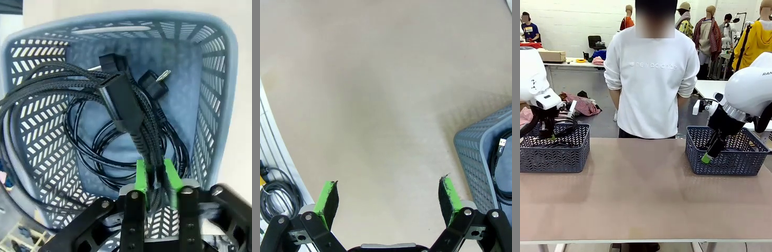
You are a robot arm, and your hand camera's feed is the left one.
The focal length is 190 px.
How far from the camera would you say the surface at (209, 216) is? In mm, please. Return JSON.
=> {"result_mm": 98}
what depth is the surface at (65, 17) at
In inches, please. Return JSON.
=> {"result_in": 10.1}
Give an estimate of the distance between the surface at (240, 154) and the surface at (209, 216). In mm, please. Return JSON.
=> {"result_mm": 213}
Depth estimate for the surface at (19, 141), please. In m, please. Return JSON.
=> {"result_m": 0.207}
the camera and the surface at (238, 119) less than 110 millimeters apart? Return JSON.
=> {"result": false}
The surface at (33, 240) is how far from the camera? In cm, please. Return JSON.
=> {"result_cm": 234.1}
